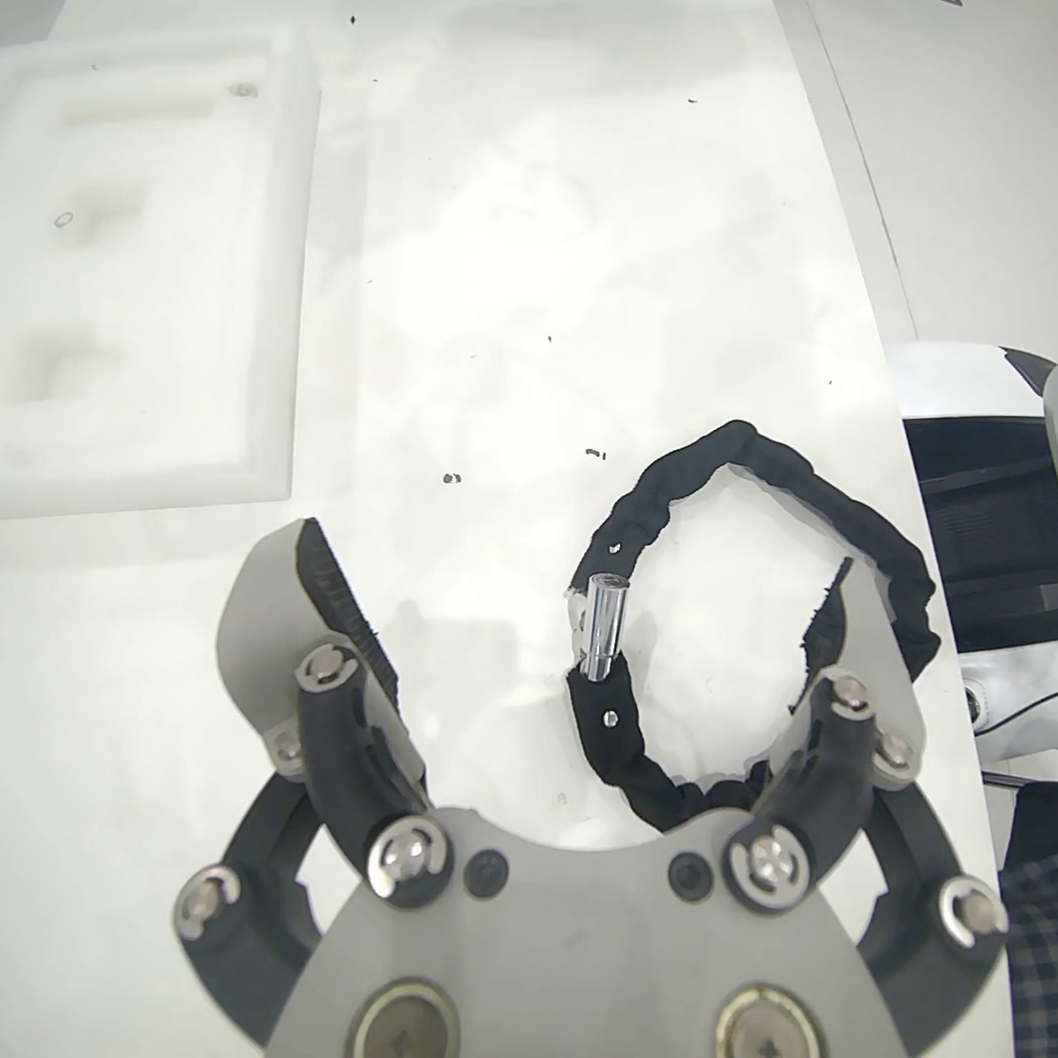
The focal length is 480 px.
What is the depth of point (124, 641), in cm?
21.6
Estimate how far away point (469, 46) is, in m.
0.336
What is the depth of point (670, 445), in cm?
28.4
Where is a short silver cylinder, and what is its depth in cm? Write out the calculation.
Location: (607, 589)
Opposite edges: (595, 681), (610, 574)
Size in the image = sqrt((610 - 595)^2 + (681 - 574)^2) = 108 px
True size: about 5.0 cm
Distance from the camera = focal length * true size / size in the image = 480 * 5.0 / 108 = 22.2 cm
